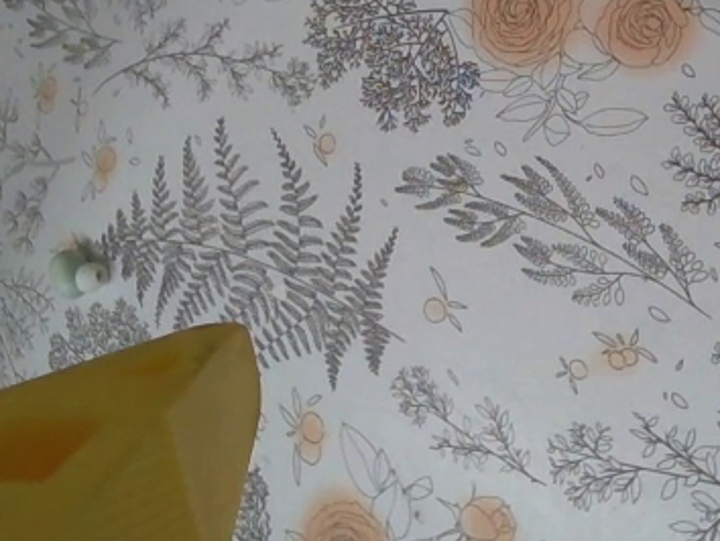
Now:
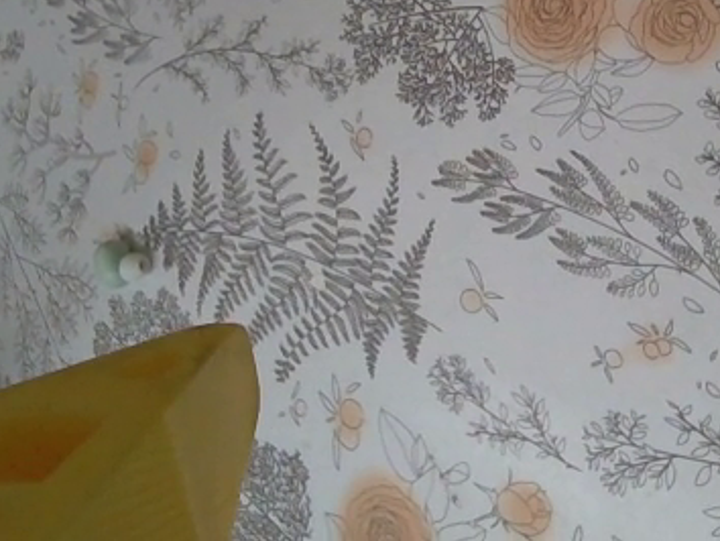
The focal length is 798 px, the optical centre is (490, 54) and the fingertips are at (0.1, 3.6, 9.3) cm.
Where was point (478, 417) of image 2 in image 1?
[442, 430]
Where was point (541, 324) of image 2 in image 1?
[505, 334]
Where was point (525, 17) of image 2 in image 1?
[491, 20]
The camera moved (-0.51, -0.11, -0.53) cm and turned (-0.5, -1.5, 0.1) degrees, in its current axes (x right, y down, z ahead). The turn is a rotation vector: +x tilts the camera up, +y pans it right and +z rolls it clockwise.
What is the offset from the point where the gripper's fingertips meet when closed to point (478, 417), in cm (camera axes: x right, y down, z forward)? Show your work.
Match in image 1: (442, 430)
Lens distortion: small, but the point shifts too little to triangulate reliably
Estimated depth: about 26.2 cm
Right of the camera = (x - centre x) * depth / focal length = (478 - 490) * 26.2 / 798 = -0.4 cm
Down from the camera = (y - centre y) * depth / focal length = (417 - 54) * 26.2 / 798 = 11.9 cm
Offset = (right, down, depth) - fingertips = (-0.4, 11.9, 26.2) - (0.1, 3.6, 9.3) = (-0.5, 8.3, 16.9) cm
If I closed now, would that point be between the fingertips? no
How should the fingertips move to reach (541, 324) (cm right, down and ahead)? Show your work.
Match in image 1: (505, 334)
Lens distortion: small
Without the rotation = (505, 334) rotated by (0.5, 1.5, -0.1) degrees = (526, 326)
Disparity in x = 526 - 541 = -15 px
Pixels from centre = 526 - 490 = 36 px
Depth = (focal length * move right - pixels from centre * move ahead) / disparity = (798 * (-0.51) - 36 * (-0.53)) / (-15) = (-406.98 - (-19.08)) / (-15) = -387.9 / (-15) = 25.9 cm
Right of the camera = (x - centre x) * depth / focal length = (541 - 490) * 25.9 / 798 = 1.7 cm
Down from the camera = (y - centre y) * depth / focal length = (324 - 54) * 25.9 / 798 = 8.8 cm
Offset = (right, down, depth) - fingertips = (1.7, 8.8, 25.9) - (0.1, 3.6, 9.3) = (1.6, 5.2, 16.6) cm
If I closed now, would that point be between the fingertips? no
